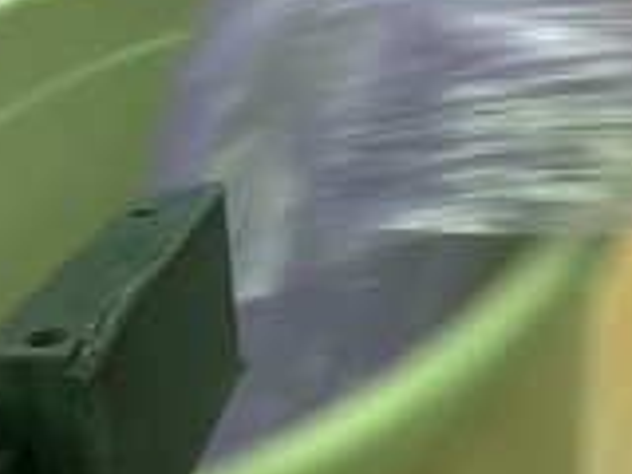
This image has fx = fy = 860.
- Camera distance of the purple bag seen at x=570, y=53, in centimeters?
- 13.6 cm
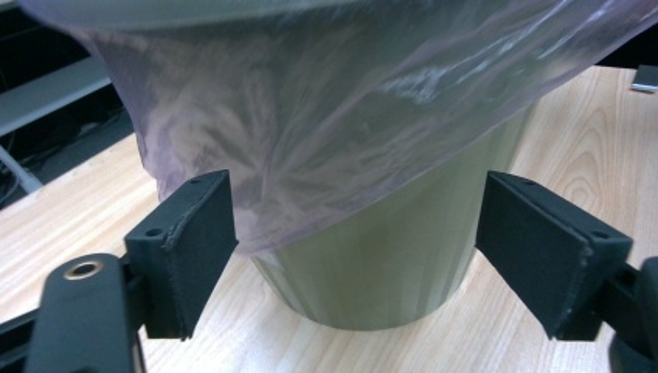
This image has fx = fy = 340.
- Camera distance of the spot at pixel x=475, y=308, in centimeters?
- 20.8 cm
